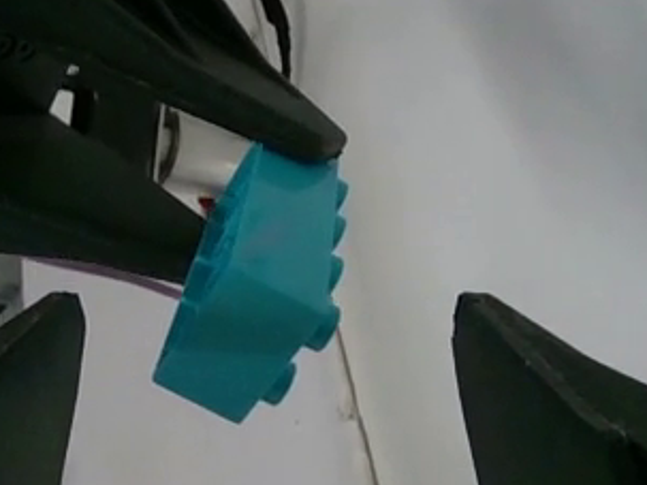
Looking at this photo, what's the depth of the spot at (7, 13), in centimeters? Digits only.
15.2

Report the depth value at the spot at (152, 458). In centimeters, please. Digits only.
73.6

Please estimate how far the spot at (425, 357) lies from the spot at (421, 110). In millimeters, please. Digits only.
147

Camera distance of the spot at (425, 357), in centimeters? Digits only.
48.2

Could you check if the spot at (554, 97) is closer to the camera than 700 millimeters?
yes

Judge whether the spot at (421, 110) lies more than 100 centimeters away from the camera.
no

